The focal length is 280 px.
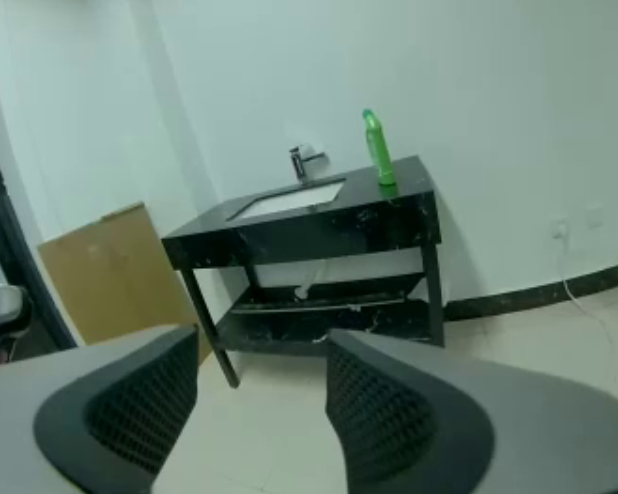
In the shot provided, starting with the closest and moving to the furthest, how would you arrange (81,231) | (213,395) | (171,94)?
(81,231) < (171,94) < (213,395)

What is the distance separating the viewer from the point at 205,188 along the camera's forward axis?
1358 mm

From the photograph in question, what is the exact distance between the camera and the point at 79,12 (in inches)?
34.91

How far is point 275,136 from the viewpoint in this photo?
1.212 meters

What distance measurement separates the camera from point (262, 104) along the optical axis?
1157 millimetres

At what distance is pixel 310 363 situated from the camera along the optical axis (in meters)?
1.399

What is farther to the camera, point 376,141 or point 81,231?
point 81,231

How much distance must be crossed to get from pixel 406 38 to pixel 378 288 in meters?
1.006

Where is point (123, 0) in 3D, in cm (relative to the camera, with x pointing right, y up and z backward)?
(-88.4, 117.3, -86.7)

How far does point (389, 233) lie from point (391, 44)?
2.489ft

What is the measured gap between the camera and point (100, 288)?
1.068 metres

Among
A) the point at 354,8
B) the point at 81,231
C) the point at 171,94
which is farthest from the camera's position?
the point at 171,94

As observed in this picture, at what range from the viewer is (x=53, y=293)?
1021 millimetres

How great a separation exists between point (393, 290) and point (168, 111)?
130.0 cm

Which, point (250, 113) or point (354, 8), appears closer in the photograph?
point (354, 8)

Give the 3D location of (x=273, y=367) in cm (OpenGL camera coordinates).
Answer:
(-16.9, -61.8, -143.1)

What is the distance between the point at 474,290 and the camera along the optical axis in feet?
4.243

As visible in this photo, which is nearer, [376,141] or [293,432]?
[376,141]

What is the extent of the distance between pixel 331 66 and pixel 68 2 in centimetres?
146.9

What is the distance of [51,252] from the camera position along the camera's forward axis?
34.43 inches

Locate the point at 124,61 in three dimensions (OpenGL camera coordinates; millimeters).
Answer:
(-890, 887, -1011)

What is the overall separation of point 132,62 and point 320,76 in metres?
0.916

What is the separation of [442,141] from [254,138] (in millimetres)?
824
